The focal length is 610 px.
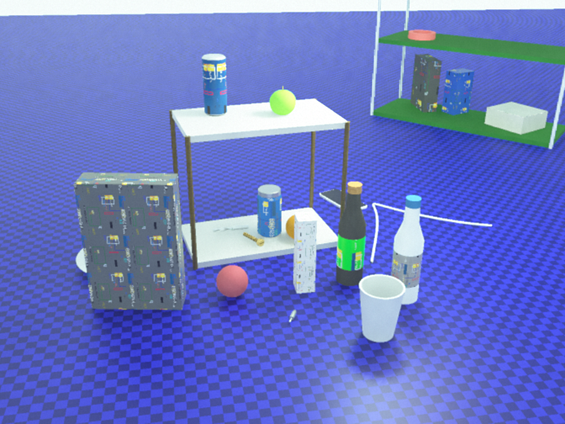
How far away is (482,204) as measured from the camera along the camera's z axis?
1.748 m

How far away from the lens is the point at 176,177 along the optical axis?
1182 millimetres

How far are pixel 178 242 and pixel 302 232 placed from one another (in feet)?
0.825

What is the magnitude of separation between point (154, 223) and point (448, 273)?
0.677 m

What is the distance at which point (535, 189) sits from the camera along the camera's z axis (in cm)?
185.2

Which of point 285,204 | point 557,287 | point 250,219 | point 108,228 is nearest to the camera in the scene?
point 108,228

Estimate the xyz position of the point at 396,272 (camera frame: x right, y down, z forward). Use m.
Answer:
(0.237, 0.127, 1.265)

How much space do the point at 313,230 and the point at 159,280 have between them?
328mm

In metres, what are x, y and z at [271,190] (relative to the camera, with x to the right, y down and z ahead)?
(-0.025, -0.052, 1.480)

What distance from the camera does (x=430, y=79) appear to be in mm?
2499

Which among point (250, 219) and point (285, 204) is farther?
point (285, 204)

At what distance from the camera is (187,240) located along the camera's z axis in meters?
1.506

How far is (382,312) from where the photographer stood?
3.696 feet

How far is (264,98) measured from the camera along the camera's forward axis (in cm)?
279.7

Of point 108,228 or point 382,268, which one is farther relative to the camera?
point 382,268

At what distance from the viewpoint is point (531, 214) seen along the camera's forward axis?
169.4 cm

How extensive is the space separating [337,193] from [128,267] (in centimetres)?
75.9

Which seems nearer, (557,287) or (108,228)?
(108,228)

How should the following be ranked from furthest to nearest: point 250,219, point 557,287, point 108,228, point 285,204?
1. point 285,204
2. point 250,219
3. point 557,287
4. point 108,228

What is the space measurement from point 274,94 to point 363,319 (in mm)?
556

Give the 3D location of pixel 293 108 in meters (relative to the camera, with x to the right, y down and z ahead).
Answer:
(0.024, -0.239, 1.404)

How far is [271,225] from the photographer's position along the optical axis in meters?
1.501

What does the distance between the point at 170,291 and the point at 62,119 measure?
59.27 inches
